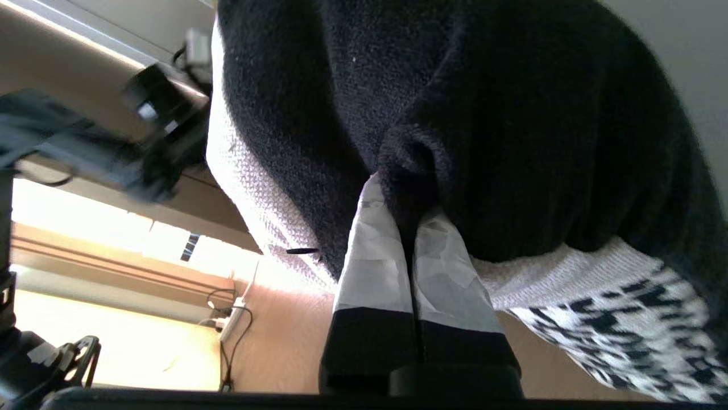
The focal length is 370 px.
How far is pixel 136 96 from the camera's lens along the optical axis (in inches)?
16.53

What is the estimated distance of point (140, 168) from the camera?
44.0 centimetres

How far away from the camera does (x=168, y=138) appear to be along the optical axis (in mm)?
451

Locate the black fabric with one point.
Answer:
[511, 114]

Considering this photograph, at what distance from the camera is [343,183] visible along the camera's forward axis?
0.147m

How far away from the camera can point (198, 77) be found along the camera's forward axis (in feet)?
1.500

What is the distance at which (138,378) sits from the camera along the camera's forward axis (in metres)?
1.385
